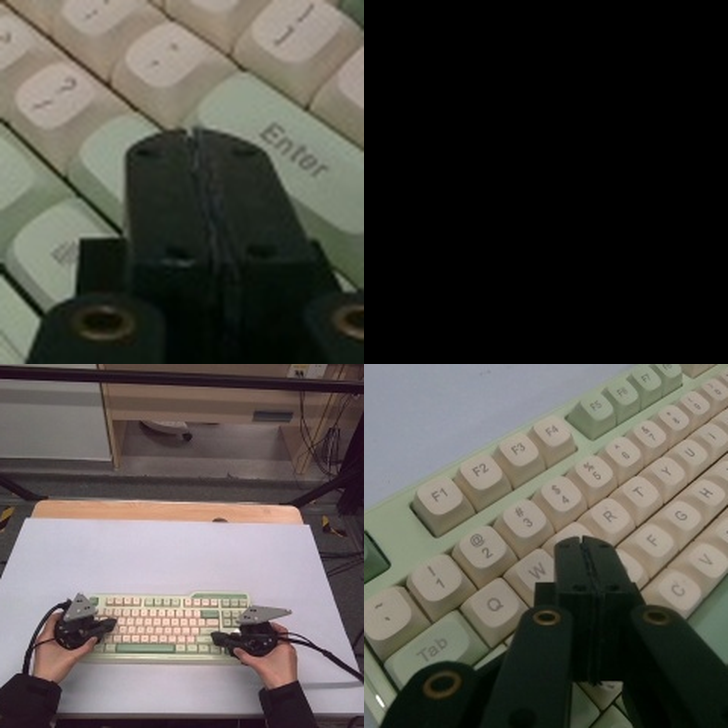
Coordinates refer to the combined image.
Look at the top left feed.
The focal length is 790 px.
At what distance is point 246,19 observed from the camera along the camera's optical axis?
5.67 inches

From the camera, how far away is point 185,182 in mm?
91

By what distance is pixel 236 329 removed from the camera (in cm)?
7.6

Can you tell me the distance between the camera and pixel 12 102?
143 millimetres

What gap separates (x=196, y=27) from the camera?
148 mm

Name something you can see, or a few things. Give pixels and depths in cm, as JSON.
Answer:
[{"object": "Enter key", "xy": [311, 174], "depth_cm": 12.5}]

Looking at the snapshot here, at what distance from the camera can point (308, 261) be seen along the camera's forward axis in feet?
0.249

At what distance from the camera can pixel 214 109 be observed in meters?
0.134

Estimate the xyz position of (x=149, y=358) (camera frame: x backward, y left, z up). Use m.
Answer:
(-0.065, 0.003, -0.014)

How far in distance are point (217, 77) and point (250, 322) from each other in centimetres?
7.0

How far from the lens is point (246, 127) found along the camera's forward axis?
0.131 meters

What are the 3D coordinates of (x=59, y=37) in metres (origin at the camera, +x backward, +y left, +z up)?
(-0.153, 0.024, 0.029)

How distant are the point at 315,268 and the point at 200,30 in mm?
81

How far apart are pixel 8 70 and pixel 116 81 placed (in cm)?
2.1
